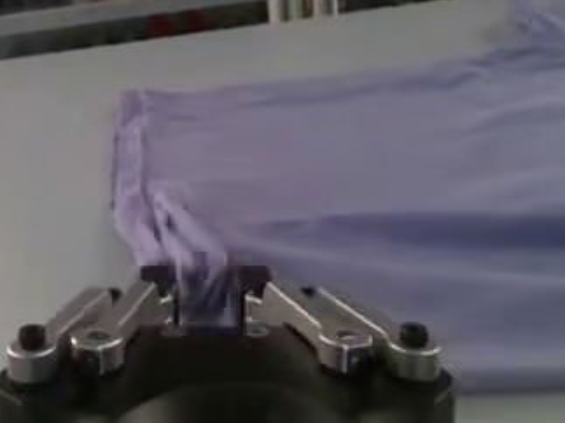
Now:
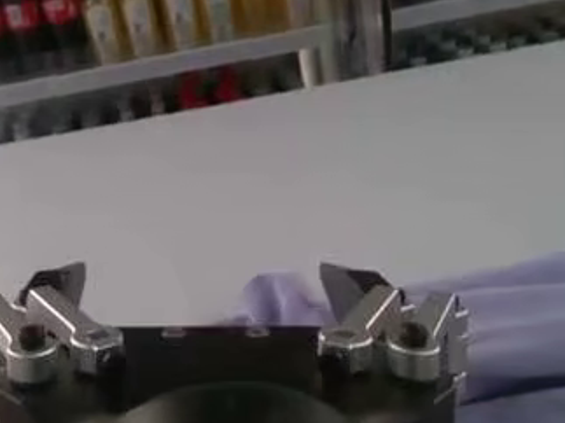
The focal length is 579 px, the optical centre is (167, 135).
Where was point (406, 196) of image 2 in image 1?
[287, 111]
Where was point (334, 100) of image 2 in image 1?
[259, 38]
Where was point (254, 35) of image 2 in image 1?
out of view
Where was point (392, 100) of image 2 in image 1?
[306, 40]
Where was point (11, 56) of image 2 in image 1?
out of view
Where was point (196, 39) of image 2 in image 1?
out of view
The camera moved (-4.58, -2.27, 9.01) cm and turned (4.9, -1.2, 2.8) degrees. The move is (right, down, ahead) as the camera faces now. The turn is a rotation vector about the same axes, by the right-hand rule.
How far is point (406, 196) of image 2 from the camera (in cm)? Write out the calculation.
In image 1: (287, 111)
Lens distortion: small
With the camera's turn undone = (287, 111) rotated by (-4.9, 1.2, -2.8) degrees = (300, 154)
Parallax in x = 300 - 406 = -106 px
Pixels from centre = 300 - 167 = 133 px
Depth = (focal length * move right - pixels from centre * move ahead) / parallax = (579 * (-4.58) - 133 * 9.01) / (-106) = (-2651.82 - 1198.33) / (-106) = -3850.15 / (-106) = 36.3 cm
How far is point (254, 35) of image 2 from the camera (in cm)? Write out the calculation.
In image 1: out of view, so can't triangulate
Depth by eye ~ 108.0 cm
